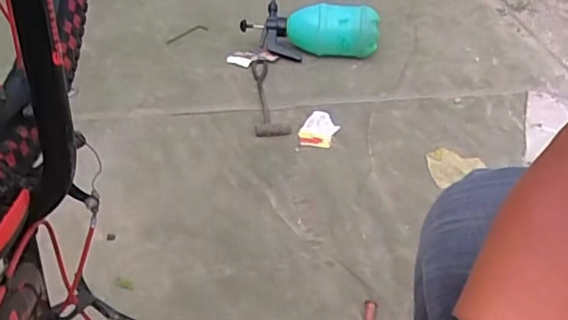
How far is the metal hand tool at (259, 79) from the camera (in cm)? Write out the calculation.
Edges: (267, 60), (273, 137)
Physical size across the view ≈ 18.1 cm
Size in the image = √((273 − 267)² + (137 − 60)²) = 77 px
Focal length ≈ 540 px
Distance from the camera = focal length × physical size ÷ size in the image = 540 × 18.1 ÷ 77 = 126.9 cm
